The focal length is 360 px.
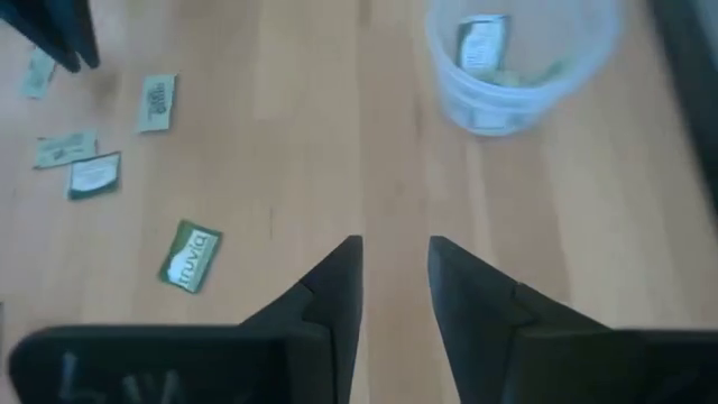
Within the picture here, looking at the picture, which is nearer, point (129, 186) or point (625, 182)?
point (625, 182)

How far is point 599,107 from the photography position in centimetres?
27.8

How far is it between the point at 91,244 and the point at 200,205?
4.02 inches

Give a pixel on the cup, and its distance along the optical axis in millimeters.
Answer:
(518, 62), 279 millimeters

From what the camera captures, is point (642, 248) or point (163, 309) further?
point (163, 309)

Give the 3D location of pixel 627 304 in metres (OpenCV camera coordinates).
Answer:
(0.179, 0.069, 0.239)

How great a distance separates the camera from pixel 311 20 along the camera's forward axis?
13.41 inches

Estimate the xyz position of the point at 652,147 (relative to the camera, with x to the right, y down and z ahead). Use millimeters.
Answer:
(215, -39, 263)

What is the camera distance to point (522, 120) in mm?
262

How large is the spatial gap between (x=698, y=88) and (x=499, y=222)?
17.0cm

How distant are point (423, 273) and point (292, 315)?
0.212 metres

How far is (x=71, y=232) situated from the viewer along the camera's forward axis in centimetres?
31.5

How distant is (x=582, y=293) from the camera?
0.244 meters

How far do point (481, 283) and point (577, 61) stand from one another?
0.208 meters

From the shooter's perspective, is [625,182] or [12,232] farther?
[12,232]

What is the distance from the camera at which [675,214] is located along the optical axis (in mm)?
249

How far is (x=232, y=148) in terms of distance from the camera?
0.315 metres

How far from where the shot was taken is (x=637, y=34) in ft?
0.948
